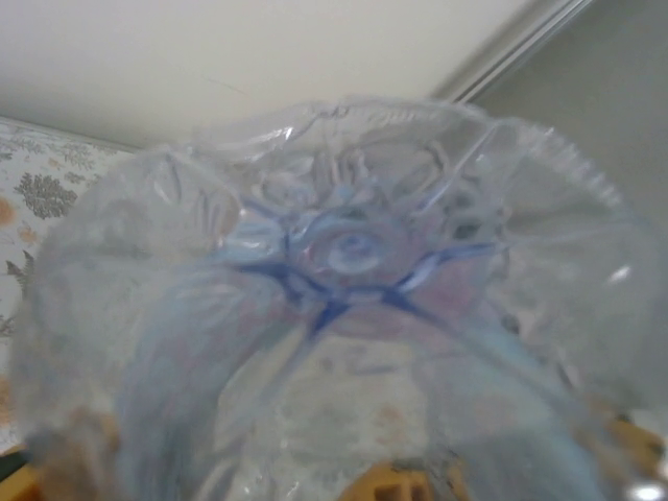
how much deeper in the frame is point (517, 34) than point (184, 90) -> 139 millimetres
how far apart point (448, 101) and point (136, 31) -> 576 millimetres
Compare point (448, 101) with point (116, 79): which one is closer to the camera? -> point (116, 79)
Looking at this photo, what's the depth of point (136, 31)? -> 498 millimetres
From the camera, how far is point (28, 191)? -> 450 millimetres
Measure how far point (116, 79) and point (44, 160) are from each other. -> 143 millimetres
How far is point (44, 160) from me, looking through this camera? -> 483 millimetres
